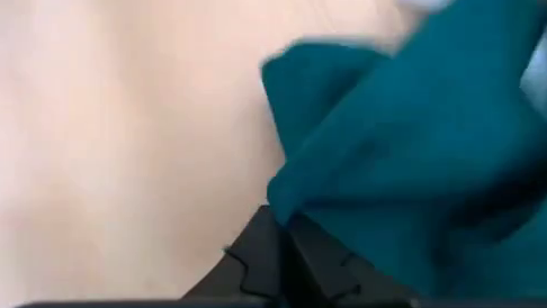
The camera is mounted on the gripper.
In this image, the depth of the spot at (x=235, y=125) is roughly 0.20 m.
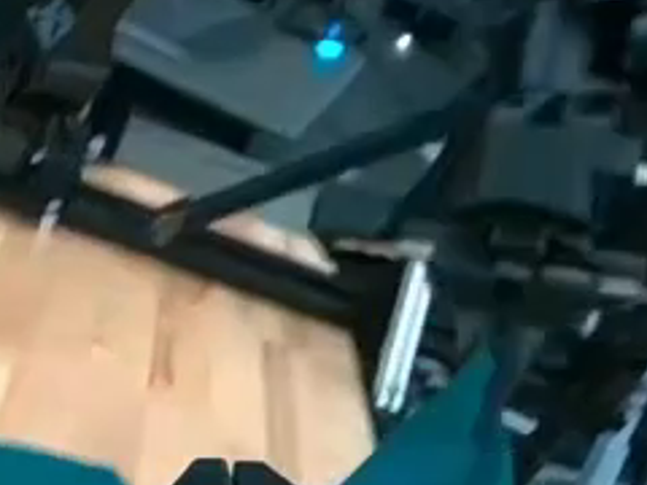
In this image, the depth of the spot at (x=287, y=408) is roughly 0.69 m.
